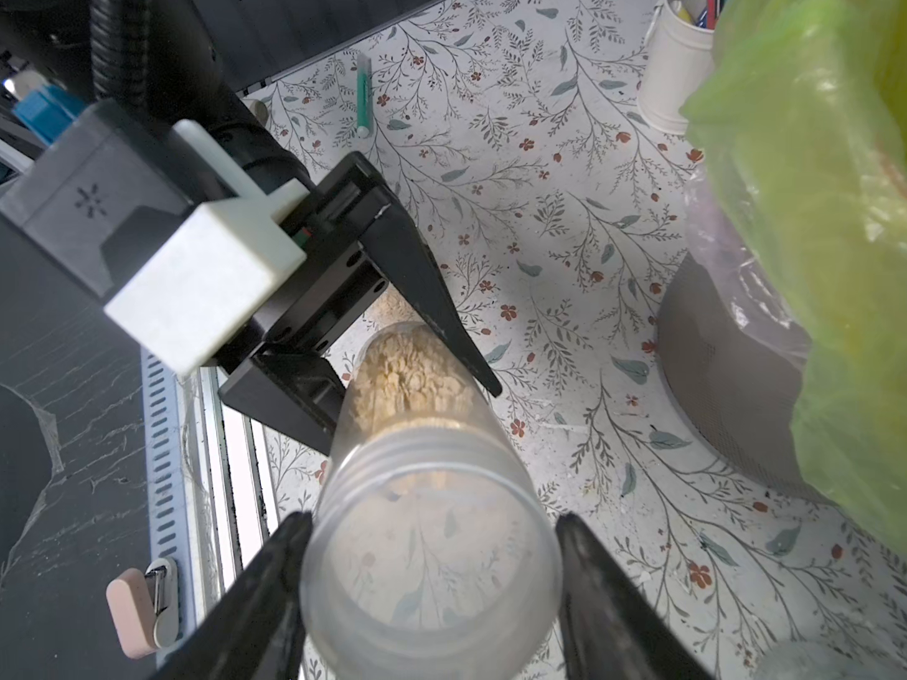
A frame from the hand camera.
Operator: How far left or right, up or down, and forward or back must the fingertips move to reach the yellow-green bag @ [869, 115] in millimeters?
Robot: Right 122 millimetres / up 78 millimetres / forward 67 millimetres
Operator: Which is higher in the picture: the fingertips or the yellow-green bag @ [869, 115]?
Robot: The yellow-green bag @ [869, 115]
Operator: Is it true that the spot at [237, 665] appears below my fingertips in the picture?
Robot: Yes
